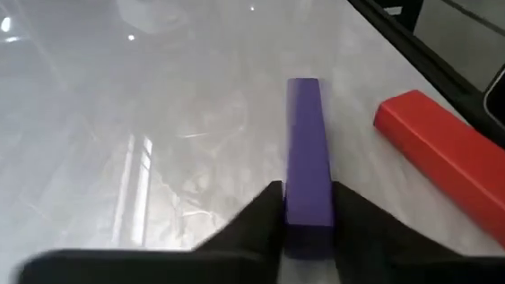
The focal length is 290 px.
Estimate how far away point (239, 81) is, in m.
0.182
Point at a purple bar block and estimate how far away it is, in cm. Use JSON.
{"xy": [307, 152], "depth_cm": 10.5}
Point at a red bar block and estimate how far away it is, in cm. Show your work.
Position in the image: (465, 169)
Edges: (445, 195), (492, 141)
Span in pixels = sqrt((492 - 445)^2 + (195 - 141)^2) = 72 px
True span: about 2.8 cm
Depth = focal length * true span / span in pixels = 290 * 2.8 / 72 = 11.3 cm
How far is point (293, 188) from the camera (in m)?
0.094
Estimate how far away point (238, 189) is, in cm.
12.5
